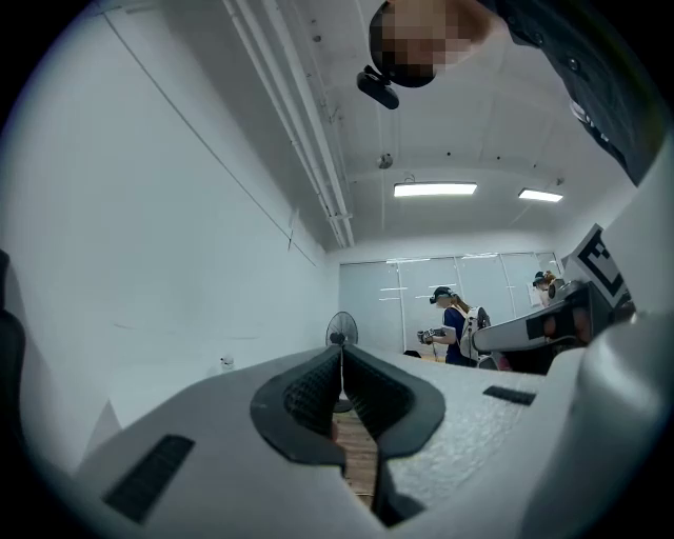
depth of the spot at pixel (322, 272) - 288.5 centimeters
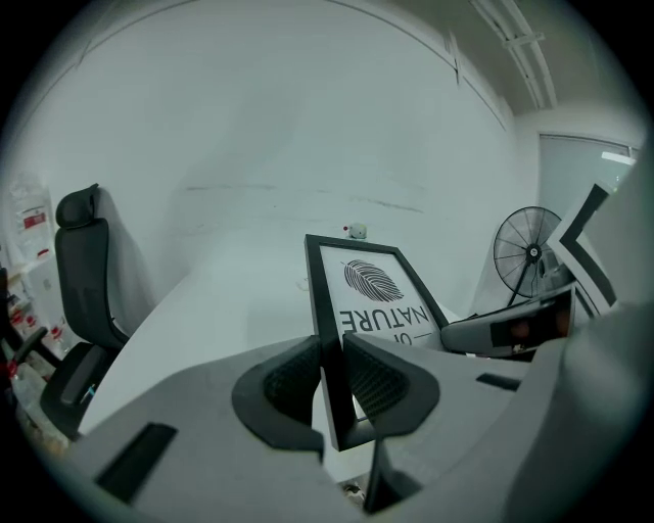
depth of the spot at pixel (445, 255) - 86.4 centimeters
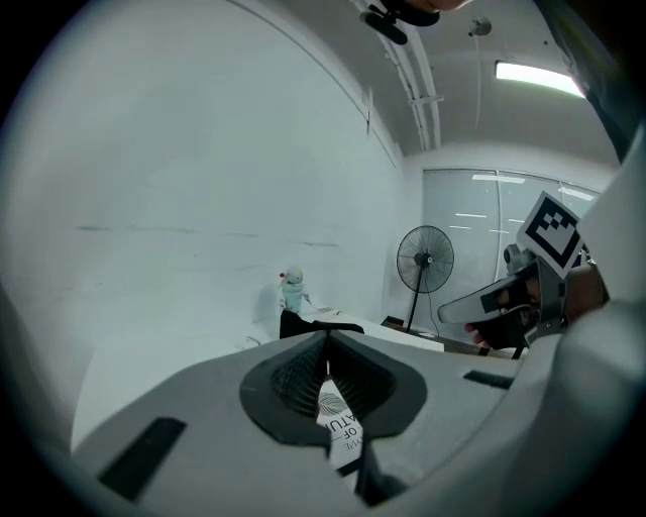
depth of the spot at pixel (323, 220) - 75.1 centimeters
